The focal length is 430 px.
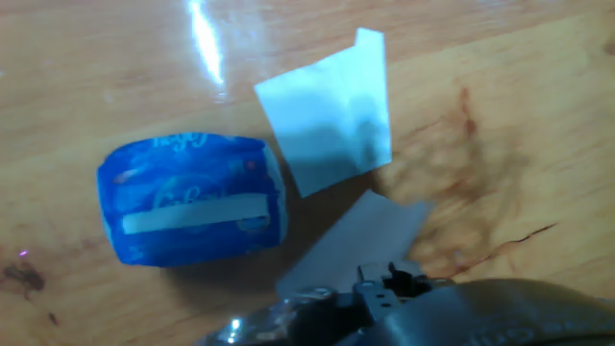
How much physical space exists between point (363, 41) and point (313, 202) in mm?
159

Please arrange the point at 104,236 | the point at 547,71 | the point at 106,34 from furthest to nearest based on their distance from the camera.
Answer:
the point at 547,71 → the point at 104,236 → the point at 106,34

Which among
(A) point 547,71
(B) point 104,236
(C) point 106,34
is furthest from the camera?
(A) point 547,71

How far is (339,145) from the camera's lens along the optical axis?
41.8cm

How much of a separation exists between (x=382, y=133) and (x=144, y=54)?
0.745 ft

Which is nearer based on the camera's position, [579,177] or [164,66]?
[164,66]

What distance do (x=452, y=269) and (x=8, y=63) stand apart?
1.500 ft

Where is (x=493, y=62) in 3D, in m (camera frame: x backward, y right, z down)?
(-0.426, 0.175, -0.110)

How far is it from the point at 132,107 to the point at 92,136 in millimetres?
44

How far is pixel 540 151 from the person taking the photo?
450 mm

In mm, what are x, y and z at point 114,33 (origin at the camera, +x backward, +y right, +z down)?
(-373, -170, -122)

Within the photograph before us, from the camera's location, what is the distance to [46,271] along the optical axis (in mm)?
405

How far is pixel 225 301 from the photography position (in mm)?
435

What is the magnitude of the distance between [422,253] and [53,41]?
393 mm

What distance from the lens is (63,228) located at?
39.9cm

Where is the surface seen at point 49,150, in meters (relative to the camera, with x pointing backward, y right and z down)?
(-0.384, -0.232, -0.022)

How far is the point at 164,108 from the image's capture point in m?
0.39

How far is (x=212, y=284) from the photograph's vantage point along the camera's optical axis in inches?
16.91

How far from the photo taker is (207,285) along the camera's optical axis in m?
0.43

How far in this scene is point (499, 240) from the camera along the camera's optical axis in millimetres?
462

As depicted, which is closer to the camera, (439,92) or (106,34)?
(106,34)

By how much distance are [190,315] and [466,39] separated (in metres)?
0.38

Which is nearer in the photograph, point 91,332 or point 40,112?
point 40,112
